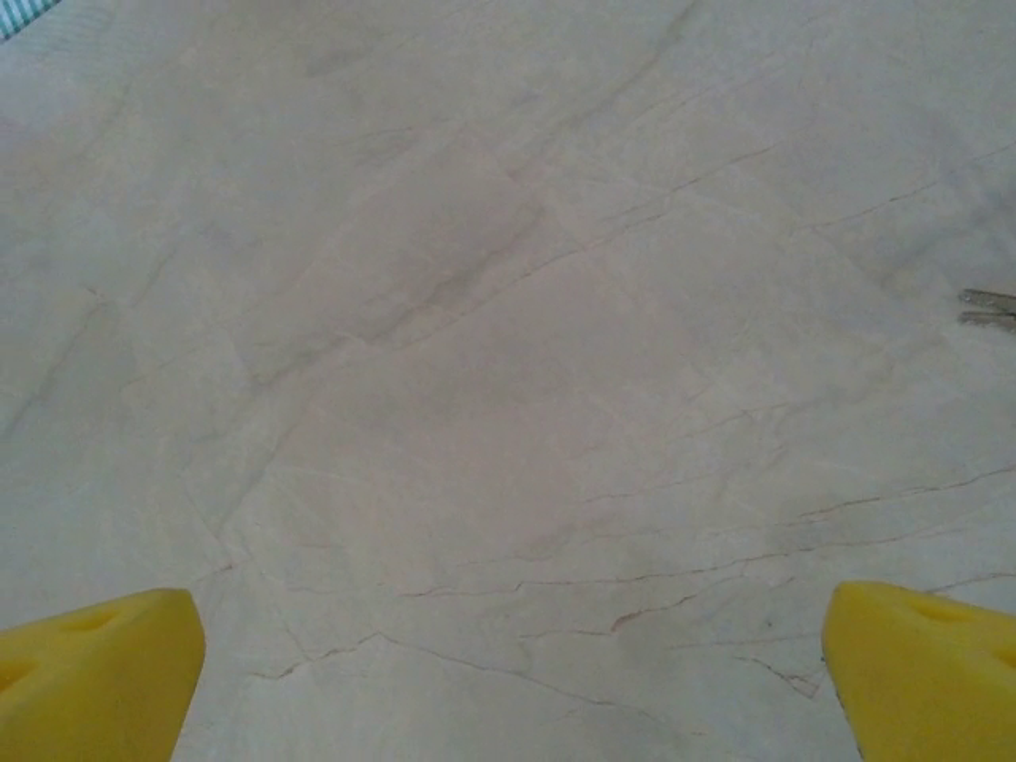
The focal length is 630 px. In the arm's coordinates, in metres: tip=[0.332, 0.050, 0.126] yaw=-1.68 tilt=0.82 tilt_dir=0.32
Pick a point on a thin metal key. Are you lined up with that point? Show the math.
Thin metal key: pixel (1000, 302)
Where the gripper would land if lowered straight down: (659, 584)
Error right in the picture ≈ 0.100 m
Error up in the picture ≈ 0.076 m
Picture right, in the arm's axes = (cos(yaw), sin(yaw)) = (cos(-1.68), sin(-1.68)) = (-0.109, -0.994)
Picture up, in the arm's axes = (-sin(yaw), cos(yaw)) = (0.994, -0.109)
Move = error right × picture right + error up × picture up = 0.100 × (-0.109, -0.994) + 0.076 × (0.994, -0.109) = (0.065, -0.108) m
Goal = tip + move = (0.332, 0.050) + (0.065, -0.108) = (0.397, -0.058) m
Length of the move = √(0.065² + (-0.108)²) = 0.126 m
Lined up (within 0.02 m)? 0.126 ≥ 0.02, so no
